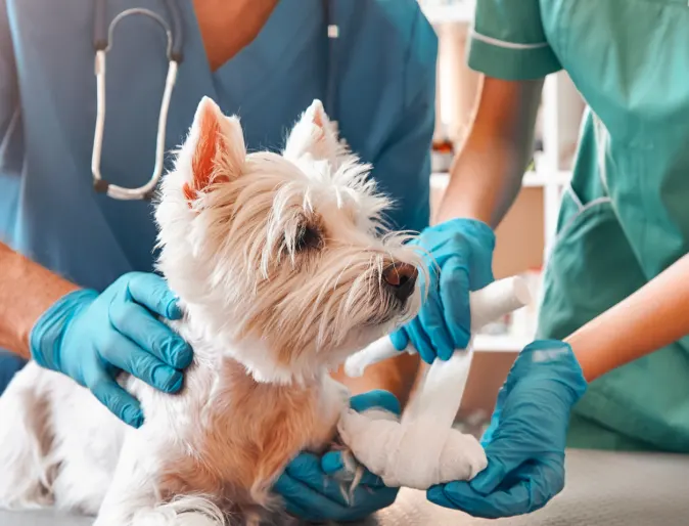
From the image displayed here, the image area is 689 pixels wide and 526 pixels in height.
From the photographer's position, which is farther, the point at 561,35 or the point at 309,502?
the point at 561,35

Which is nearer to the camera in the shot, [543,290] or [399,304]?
[399,304]

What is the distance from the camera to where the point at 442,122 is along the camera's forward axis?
104 inches

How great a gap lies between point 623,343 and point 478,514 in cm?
29

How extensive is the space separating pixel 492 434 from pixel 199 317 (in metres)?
0.32

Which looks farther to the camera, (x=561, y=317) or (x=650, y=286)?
(x=561, y=317)

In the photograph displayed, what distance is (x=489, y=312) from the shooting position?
85cm

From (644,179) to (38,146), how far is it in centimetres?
80

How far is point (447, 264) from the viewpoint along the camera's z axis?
92 centimetres

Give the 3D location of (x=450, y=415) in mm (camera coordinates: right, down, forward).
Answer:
(101, 147, 789)

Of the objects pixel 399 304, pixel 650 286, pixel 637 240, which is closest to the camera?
pixel 399 304

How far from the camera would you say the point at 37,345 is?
0.94 m

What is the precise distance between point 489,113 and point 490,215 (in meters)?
0.17

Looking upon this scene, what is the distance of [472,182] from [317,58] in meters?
0.29

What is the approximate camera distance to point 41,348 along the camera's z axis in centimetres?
95

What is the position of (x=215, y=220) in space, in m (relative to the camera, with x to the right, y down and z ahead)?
(-0.12, -0.04, 0.75)

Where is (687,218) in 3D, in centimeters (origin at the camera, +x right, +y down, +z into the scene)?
(45, -6, 107)

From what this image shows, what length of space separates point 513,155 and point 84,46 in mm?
638

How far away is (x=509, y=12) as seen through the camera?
47.0 inches

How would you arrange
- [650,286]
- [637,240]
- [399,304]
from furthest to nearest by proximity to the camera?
1. [637,240]
2. [650,286]
3. [399,304]

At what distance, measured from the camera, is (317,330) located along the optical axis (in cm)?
74

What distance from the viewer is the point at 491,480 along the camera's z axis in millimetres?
772

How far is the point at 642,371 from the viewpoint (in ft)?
3.79
